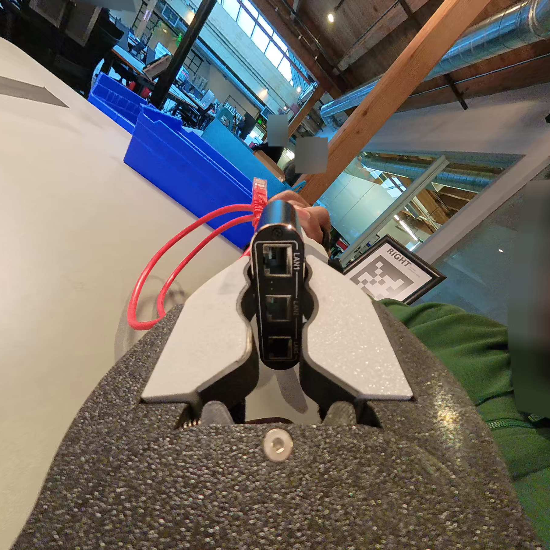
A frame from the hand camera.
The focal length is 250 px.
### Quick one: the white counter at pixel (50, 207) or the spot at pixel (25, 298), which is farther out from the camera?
the white counter at pixel (50, 207)

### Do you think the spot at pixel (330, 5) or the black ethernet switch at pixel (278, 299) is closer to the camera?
the black ethernet switch at pixel (278, 299)

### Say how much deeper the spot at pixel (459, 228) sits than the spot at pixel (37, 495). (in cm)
196.9 cm

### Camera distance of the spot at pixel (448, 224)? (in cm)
219.6 cm

